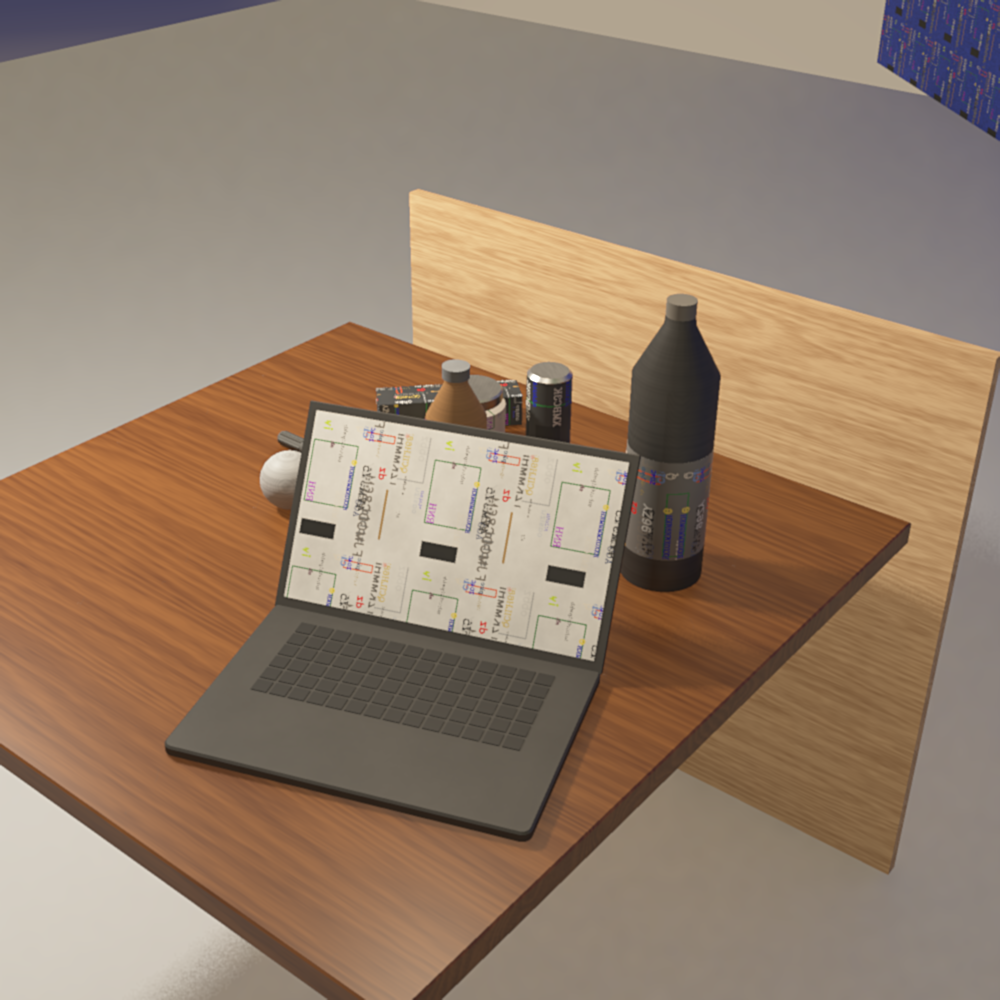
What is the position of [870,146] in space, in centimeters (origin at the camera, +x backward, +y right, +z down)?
(-505.0, 132.4, -126.3)

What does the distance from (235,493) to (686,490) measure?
54.4cm

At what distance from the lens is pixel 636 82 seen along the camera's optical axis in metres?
5.77

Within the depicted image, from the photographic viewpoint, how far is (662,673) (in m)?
1.36

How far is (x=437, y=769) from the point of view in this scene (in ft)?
4.02

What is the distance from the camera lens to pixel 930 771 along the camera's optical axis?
7.327 ft

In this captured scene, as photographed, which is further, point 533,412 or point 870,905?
point 870,905

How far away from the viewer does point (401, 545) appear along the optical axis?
4.593ft

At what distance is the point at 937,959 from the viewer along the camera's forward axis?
1912 millimetres

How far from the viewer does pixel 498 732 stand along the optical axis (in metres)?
1.27

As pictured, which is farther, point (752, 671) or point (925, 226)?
point (925, 226)

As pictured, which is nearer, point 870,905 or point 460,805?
point 460,805

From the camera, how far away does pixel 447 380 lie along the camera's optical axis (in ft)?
4.88

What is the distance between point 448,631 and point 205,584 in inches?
11.04

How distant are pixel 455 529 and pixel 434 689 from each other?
16.3 centimetres

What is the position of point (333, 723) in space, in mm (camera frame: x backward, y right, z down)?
(-1276, -150, 202)

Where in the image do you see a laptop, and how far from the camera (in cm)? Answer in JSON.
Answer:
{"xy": [427, 621], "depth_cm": 139.0}

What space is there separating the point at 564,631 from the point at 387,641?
17.5 cm
